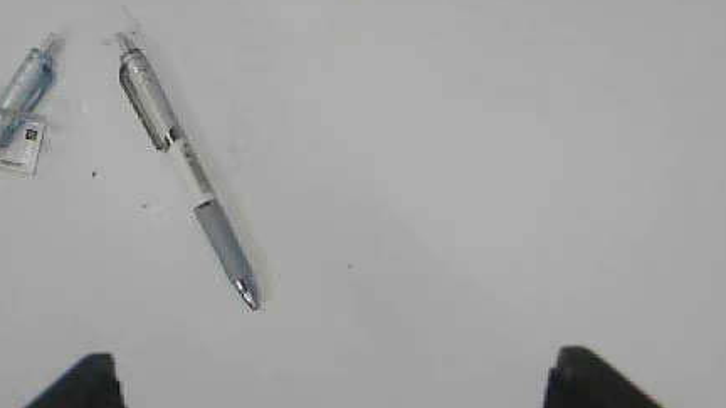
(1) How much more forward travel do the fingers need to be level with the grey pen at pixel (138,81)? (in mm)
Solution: 290 mm.
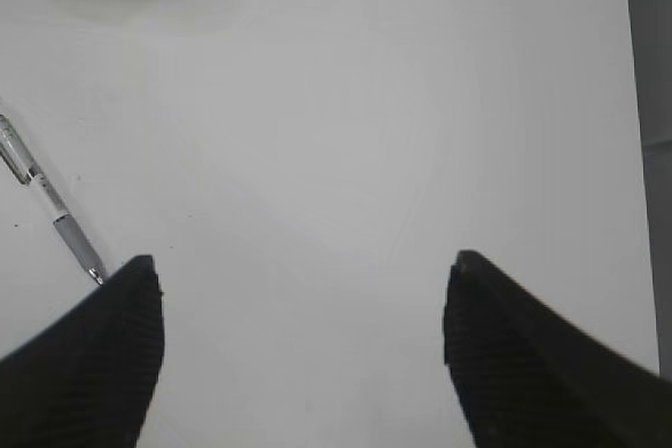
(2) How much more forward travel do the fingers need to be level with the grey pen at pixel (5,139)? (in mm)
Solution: 259 mm.
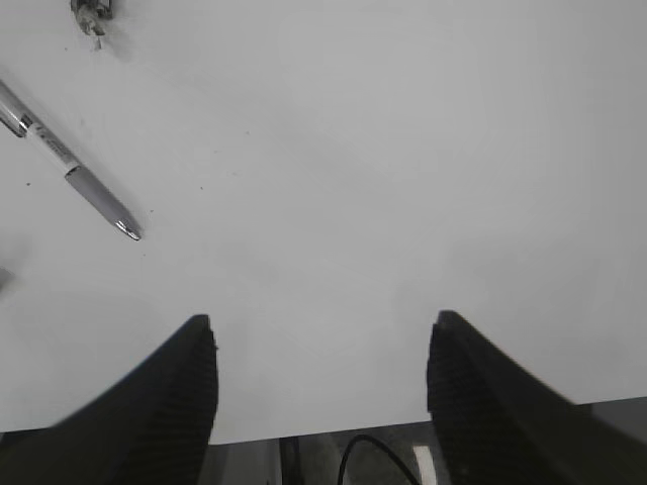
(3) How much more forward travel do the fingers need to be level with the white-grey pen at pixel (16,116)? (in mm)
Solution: 196 mm.
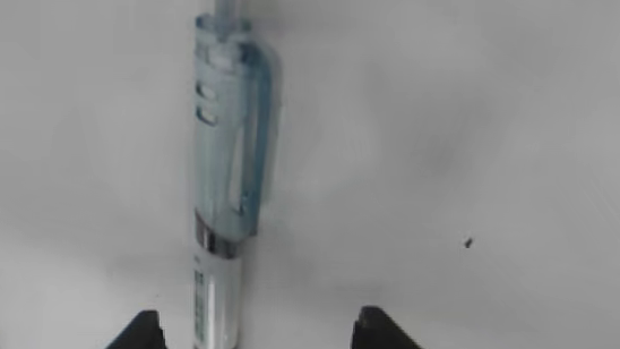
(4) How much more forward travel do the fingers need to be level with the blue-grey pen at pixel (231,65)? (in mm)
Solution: 12 mm.
